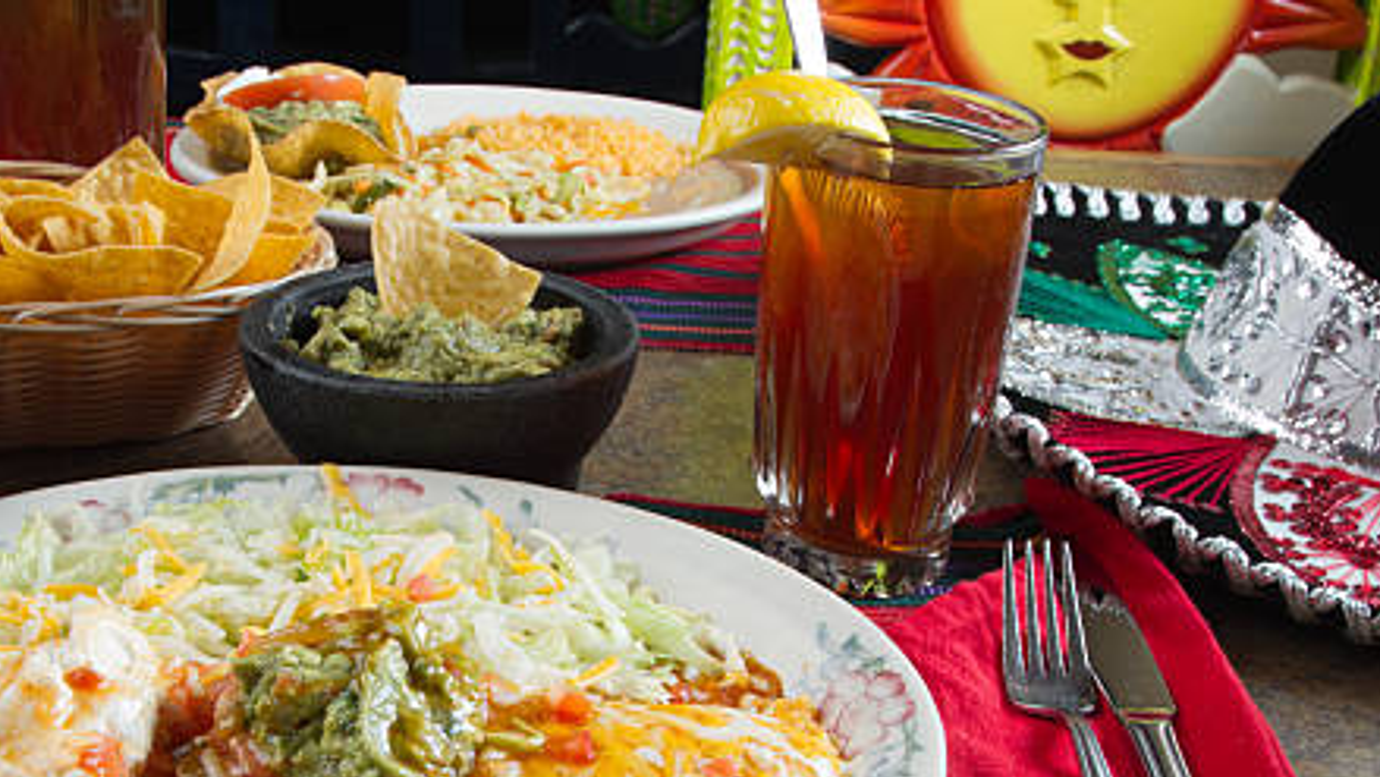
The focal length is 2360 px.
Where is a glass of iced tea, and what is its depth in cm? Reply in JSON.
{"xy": [891, 331], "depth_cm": 70.3}
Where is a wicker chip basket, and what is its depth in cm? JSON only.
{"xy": [48, 338], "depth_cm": 74.0}
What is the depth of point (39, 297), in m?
0.754
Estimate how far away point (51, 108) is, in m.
0.964
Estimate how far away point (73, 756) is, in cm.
54.3
